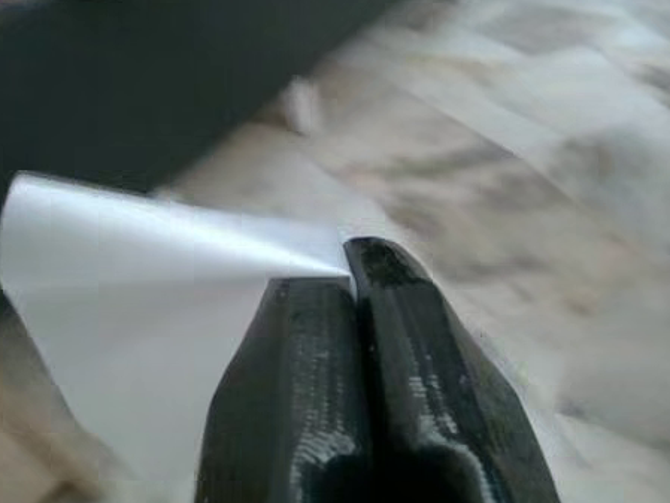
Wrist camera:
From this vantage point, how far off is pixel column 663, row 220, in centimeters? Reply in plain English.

From the viewpoint of this photo, pixel column 663, row 220 is 101.9 centimeters away.

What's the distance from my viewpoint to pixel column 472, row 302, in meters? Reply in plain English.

From the lens, pixel column 472, row 302 is about 0.945 meters away.

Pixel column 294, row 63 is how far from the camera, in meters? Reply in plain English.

Measured from the camera, pixel column 294, row 63 is 0.958 meters away.

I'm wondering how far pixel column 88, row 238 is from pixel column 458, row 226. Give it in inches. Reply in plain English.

Measured in 3D, the distance from pixel column 458, row 226 to pixel column 88, row 238 is 38.6 inches.

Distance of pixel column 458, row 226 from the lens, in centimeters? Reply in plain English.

In camera coordinates, pixel column 458, row 226 has a depth of 104.2 centimeters.

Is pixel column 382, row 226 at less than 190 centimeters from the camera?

yes

